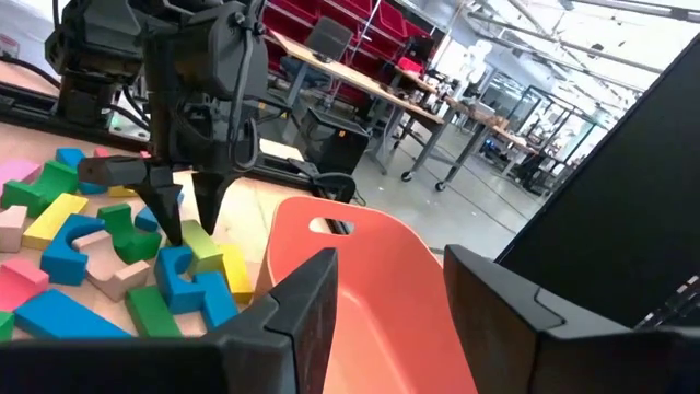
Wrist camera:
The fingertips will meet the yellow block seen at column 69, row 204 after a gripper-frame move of 29cm to the left, 7cm down and 23cm forward.
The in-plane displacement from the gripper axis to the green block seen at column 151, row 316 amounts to 18cm to the left and 14cm down.
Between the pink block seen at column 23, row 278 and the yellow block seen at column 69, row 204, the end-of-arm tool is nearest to the pink block.
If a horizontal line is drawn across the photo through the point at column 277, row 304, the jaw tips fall above it.
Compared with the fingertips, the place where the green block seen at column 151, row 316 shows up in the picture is lower.
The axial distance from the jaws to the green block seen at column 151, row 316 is 14cm.
